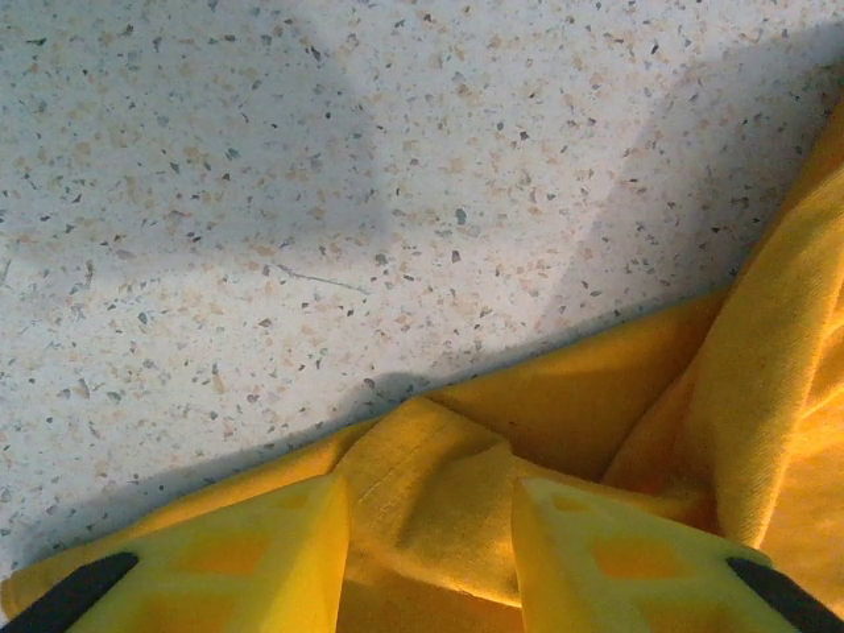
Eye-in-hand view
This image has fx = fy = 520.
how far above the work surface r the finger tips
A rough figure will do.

7 centimeters

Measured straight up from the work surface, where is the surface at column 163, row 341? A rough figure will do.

0 centimeters

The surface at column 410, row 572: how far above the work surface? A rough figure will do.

2 centimeters

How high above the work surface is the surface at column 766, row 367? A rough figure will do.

4 centimeters

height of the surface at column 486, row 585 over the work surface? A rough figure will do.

3 centimeters

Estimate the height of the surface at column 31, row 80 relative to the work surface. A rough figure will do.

0 centimeters

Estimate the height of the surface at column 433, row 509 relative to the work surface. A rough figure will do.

2 centimeters

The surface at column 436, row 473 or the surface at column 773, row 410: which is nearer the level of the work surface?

the surface at column 436, row 473

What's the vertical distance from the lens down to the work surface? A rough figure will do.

15 centimeters

